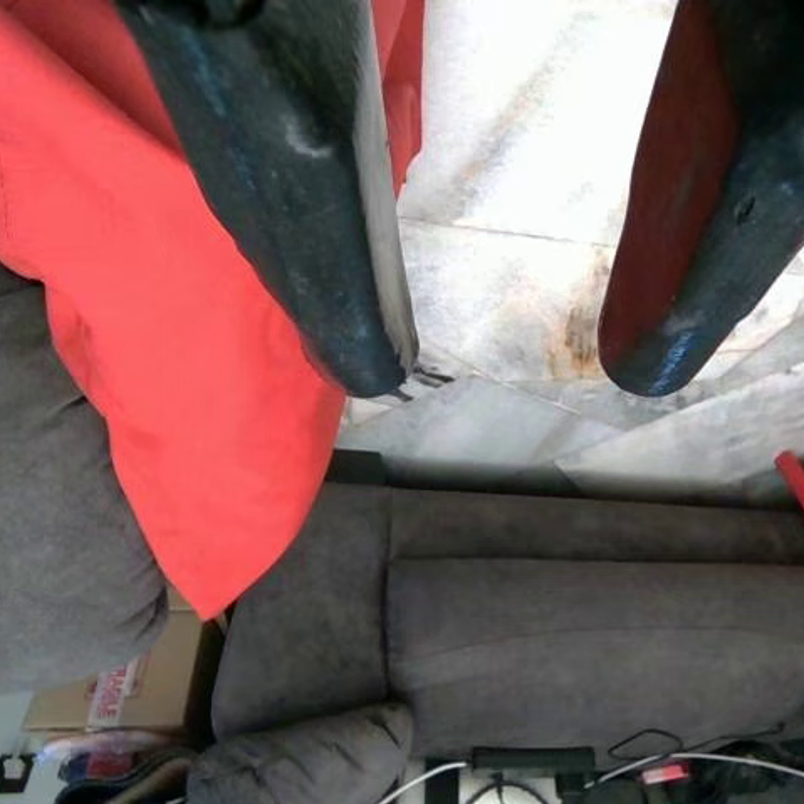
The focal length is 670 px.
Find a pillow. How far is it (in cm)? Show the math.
Pixel: (344, 759)
Edges: (200, 755), (408, 755)
Apparent span = 408 - 200 = 208 px
True span ≈ 26.1 cm
Distance from the camera = focal length · true span / apparent span = 670 · 26.1 / 208 = 84.1 cm
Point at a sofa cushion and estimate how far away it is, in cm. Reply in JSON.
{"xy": [49, 586], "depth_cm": 34.2}
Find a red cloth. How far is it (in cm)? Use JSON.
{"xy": [61, 167], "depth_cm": 19.3}
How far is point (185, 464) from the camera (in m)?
0.309
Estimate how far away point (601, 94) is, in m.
0.708
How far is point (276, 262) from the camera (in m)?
0.064
